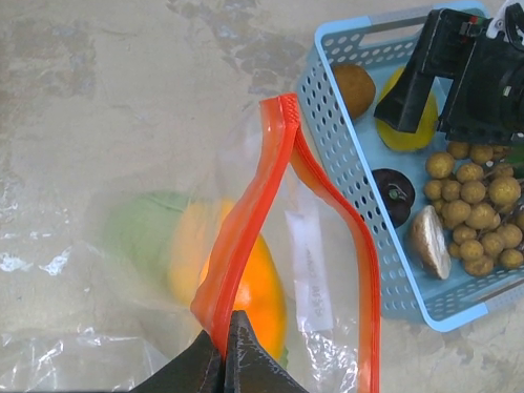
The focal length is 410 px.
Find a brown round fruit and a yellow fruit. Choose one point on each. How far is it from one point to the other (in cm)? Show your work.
Brown round fruit: pixel (355, 83), depth ≈ 41.5 cm
Yellow fruit: pixel (399, 141), depth ≈ 44.0 cm
Gap in the image plane ≈ 7.5 cm
Depth gap = 44.0 − 41.5 = 2.5 cm
Distance = √(gap in the image plane² + depth gap²) = √(7.5² + 2.5²) = 7.9 cm
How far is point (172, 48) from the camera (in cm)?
41.9
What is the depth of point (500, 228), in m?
0.409
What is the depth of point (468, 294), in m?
0.392
